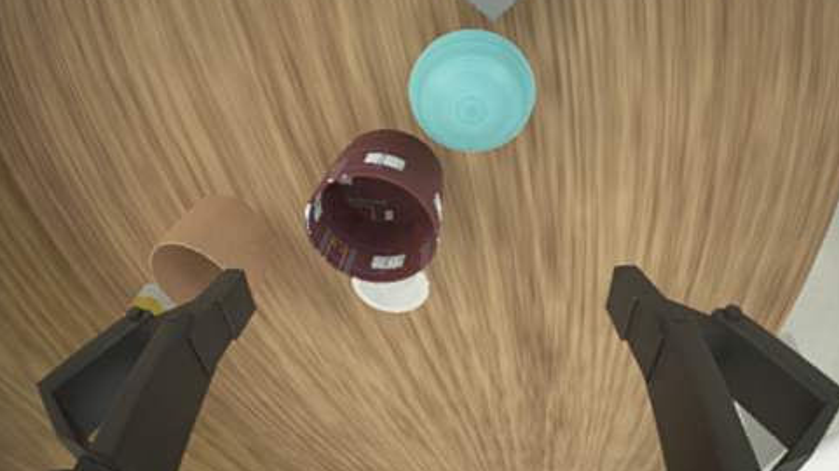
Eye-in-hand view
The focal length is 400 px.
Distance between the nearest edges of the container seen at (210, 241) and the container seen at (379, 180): 2.4 inches
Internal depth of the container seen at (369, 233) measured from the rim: 1.9 inches
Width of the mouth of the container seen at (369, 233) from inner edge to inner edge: 2.4 inches
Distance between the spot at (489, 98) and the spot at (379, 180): 4.0 inches
